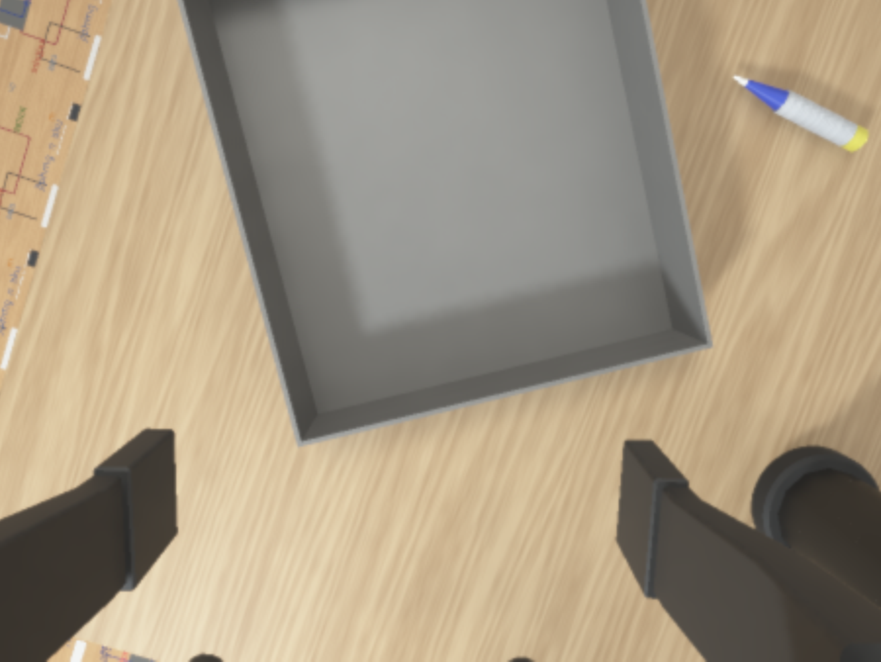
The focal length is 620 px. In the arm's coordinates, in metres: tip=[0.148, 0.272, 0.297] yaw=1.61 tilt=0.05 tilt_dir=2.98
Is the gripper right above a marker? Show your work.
Marker: at (809, 114)
Spot straight below the gripper: (420, 309)
Offset right in the image ≈ 0.263 m
Offset up in the image ≈ 0.146 m
Image right, in the arm's axes = (cos(yaw), sin(yaw)) = (cos(1.61), sin(1.61)) = (-0.039, 0.999)
Image up, in the arm's axes = (-sin(yaw), cos(yaw)) = (-0.999, -0.039)
Move = offset right × image right + offset up × image up = 0.263 × (-0.039, 0.999) + 0.146 × (-0.999, -0.039) = (-0.156, 0.257) m
Target = tip + move = (0.148, 0.272) + (-0.156, 0.257) = (-0.008, 0.529) m
Length of the move = √((-0.156)² + 0.257²) = 0.301 m
Lined up (within 0.02 m)? 0.301 ≥ 0.02, so no
